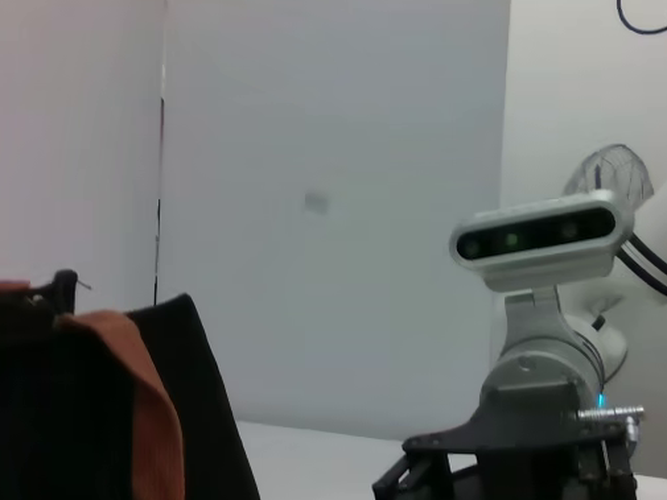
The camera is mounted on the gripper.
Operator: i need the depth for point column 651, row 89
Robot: Around 225.0 centimetres
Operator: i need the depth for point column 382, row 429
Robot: Around 87.1 centimetres
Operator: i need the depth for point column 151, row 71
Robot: Around 88.8 centimetres
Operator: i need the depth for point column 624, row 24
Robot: Around 220.7 centimetres
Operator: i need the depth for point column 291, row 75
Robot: Around 87.4 centimetres
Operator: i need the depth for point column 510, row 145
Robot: Around 232.9 centimetres
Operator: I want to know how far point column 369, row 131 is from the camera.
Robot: Around 85.9 centimetres
